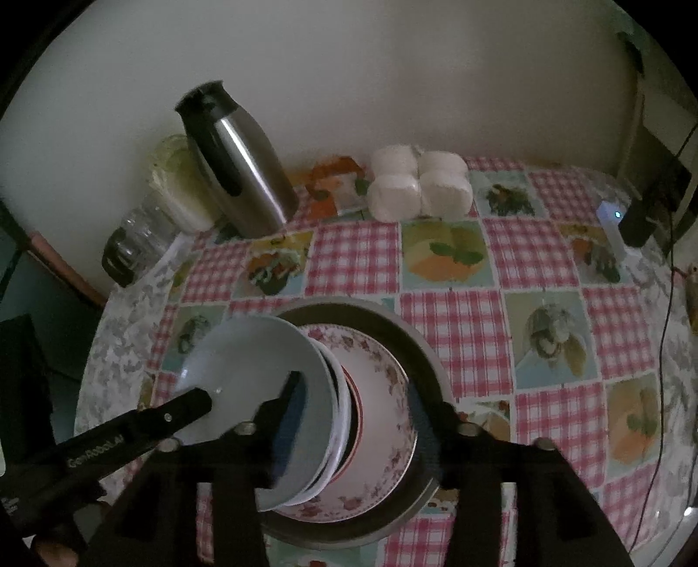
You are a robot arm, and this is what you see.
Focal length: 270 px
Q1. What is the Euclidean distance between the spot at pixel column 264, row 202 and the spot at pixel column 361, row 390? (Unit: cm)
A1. 32.0

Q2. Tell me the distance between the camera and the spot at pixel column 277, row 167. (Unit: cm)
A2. 37.9

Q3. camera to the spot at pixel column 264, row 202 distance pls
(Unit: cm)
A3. 38.4

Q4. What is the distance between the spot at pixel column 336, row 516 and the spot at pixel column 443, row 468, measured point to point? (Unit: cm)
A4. 15.5

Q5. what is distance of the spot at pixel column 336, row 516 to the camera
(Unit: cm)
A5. 16.5

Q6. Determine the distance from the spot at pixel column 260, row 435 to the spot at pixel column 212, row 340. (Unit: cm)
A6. 10.2

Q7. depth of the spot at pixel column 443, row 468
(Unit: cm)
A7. 6.9

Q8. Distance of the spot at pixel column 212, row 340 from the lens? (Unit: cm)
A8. 16.0

